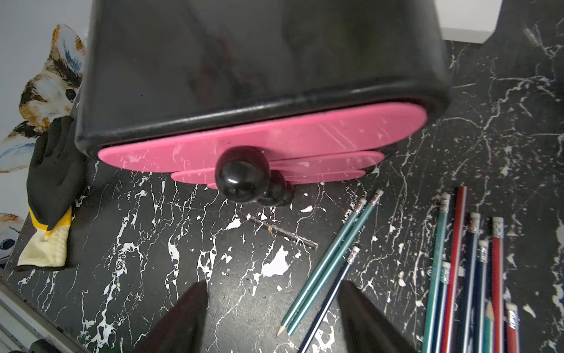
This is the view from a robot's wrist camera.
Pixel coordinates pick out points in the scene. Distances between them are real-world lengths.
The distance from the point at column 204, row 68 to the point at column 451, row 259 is 27.3cm.
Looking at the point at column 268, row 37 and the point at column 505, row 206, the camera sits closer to the point at column 268, row 37.
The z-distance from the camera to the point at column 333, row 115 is 7.9cm.
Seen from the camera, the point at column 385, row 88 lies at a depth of 6.9cm.
